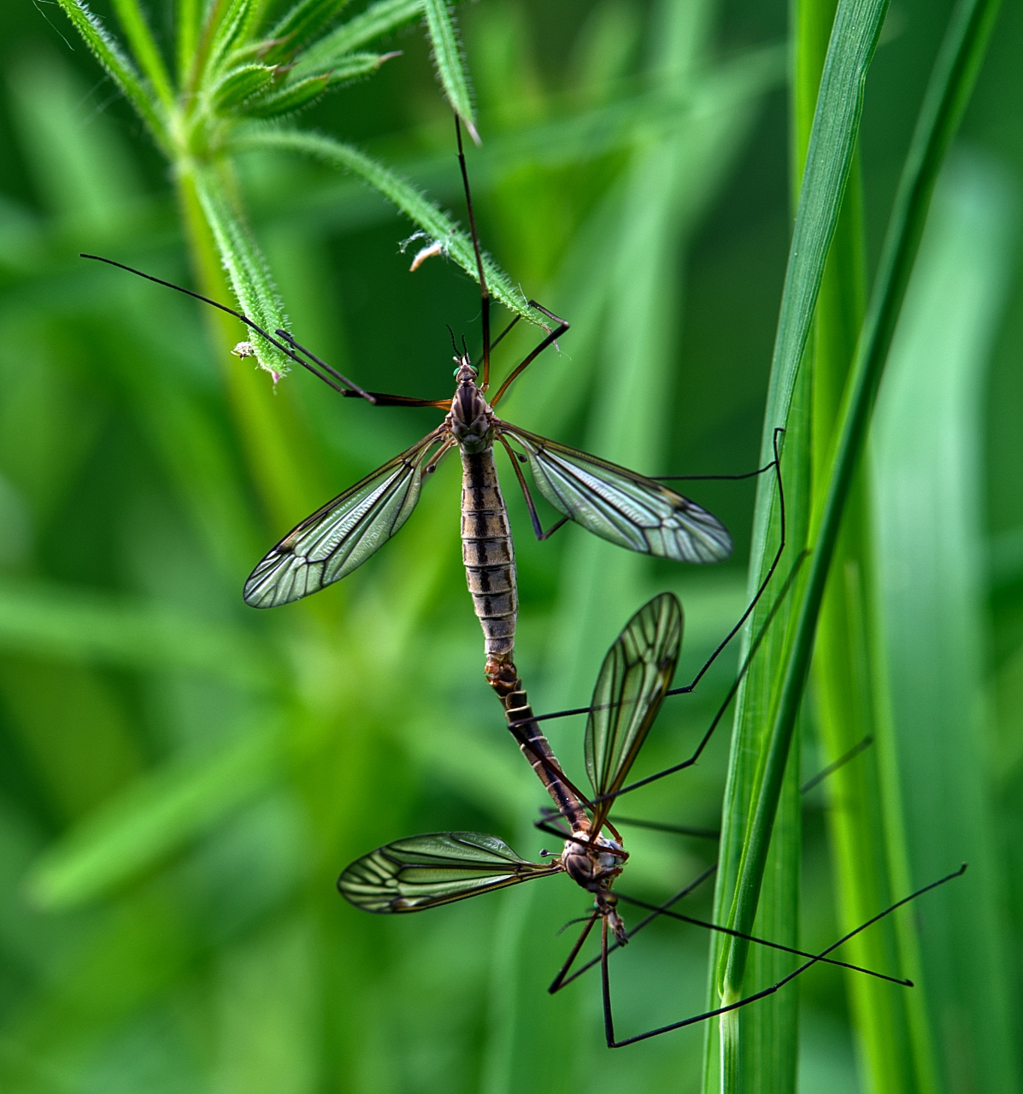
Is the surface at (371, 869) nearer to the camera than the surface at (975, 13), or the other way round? Looking at the surface at (975, 13) and the surface at (371, 869), the camera sits closer to the surface at (975, 13).
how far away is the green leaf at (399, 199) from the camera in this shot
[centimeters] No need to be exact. The image puts the green leaf at (399, 199) at a depth of 8 cm.
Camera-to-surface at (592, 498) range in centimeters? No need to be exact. The distance between the lens and the surface at (592, 498) is 10 cm.
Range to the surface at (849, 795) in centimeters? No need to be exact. The range from the camera to the surface at (849, 795) is 10 cm.
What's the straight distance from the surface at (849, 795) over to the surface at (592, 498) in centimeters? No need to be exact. The segment joining the surface at (849, 795) and the surface at (592, 498) has a length of 2 cm.
